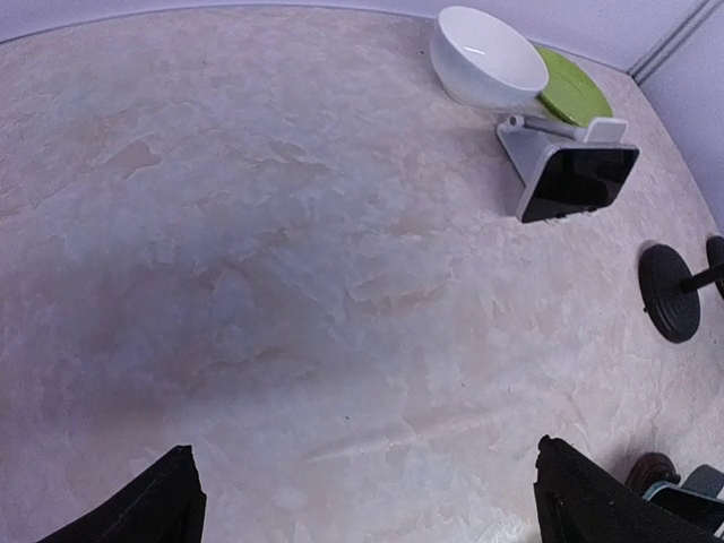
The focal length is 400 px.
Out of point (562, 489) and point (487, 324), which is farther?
point (487, 324)

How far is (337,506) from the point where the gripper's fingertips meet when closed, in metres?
0.134

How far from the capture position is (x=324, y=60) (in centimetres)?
32.8

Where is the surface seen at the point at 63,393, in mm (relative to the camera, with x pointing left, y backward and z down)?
(171, -177, 69)

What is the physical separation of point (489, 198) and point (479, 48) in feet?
0.550

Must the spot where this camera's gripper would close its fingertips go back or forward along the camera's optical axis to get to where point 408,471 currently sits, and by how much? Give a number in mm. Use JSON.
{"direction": "forward", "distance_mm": 124}

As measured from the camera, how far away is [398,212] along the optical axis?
285 millimetres

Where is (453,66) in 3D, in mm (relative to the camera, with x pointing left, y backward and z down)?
(-76, -303, -175)

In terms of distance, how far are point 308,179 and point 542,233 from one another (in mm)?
202

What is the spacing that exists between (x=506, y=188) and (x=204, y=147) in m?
0.248

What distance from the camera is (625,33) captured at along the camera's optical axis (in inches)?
19.84

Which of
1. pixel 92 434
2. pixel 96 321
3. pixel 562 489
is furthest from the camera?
pixel 96 321

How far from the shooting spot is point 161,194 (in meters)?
0.239

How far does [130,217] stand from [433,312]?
210 millimetres

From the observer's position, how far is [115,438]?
17.8 centimetres

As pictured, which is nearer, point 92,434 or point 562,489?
point 562,489

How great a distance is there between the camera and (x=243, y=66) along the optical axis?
0.987ft

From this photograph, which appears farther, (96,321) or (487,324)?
(487,324)

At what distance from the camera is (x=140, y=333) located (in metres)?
0.204

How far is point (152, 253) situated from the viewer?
0.223 meters

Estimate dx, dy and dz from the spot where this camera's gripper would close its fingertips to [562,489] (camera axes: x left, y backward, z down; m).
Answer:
(-0.047, 0.016, 0.002)

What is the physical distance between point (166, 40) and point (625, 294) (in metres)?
0.492

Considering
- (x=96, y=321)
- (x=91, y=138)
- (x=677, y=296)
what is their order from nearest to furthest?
(x=96, y=321), (x=91, y=138), (x=677, y=296)

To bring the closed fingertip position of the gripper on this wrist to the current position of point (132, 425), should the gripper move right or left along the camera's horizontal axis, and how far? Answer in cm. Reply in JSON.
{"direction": "left", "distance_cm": 12.8}

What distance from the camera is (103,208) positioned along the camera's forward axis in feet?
0.732

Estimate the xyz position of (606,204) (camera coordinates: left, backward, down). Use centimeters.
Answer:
(-23.6, -33.4, -6.6)

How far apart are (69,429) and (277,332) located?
5.51 inches
